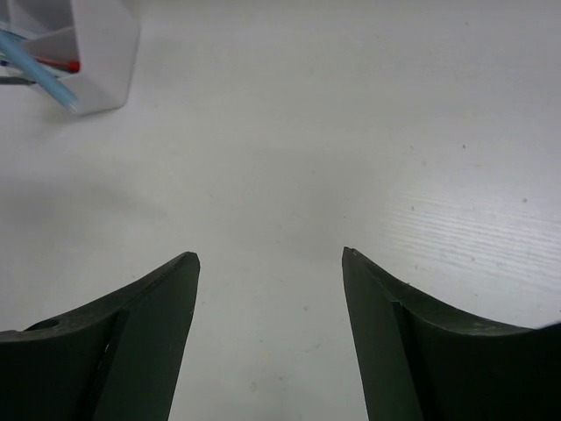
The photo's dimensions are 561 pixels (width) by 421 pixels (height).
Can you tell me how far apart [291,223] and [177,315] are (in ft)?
0.735

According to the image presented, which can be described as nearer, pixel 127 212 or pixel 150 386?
pixel 150 386

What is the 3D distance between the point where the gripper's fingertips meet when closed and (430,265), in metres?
0.190

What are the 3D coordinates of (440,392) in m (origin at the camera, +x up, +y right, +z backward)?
(-0.032, 0.028, -0.060)

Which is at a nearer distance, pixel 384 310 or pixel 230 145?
pixel 384 310

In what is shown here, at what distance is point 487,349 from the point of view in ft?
0.145

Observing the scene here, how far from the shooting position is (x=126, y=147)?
43.4 cm

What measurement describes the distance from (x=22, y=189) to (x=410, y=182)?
0.502m

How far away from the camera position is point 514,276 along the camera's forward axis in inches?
10.45

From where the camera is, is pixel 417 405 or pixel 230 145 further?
pixel 230 145

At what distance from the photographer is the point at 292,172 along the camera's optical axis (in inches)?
13.84

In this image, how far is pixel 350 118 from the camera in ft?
1.143

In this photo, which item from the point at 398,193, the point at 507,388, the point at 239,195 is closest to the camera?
the point at 507,388

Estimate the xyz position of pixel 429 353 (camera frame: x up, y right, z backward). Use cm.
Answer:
(-2.5, 2.6, -6.2)

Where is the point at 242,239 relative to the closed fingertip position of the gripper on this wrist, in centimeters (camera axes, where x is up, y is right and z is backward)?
(-0.8, -3.5, -19.8)

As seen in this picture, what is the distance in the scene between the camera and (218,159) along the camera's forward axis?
385 mm

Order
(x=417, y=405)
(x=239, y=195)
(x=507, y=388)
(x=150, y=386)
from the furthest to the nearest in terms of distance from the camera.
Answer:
(x=239, y=195), (x=150, y=386), (x=417, y=405), (x=507, y=388)

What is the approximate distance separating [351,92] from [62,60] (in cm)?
36.4

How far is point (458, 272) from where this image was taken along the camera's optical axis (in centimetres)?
27.8

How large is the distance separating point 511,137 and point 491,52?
0.090 m

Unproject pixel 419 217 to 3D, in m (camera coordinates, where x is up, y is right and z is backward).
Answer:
(-0.004, 0.119, -0.300)

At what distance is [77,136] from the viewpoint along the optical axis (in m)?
0.469

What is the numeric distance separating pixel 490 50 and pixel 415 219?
18.0 cm

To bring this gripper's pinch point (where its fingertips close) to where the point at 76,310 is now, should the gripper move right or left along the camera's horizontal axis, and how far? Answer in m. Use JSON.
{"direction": "left", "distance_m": 0.047}

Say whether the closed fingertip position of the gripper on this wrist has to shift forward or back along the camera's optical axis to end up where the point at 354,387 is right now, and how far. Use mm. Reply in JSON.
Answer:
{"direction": "forward", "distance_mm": 129}

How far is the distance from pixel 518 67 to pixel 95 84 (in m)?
0.449

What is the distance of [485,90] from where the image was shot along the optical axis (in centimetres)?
31.4
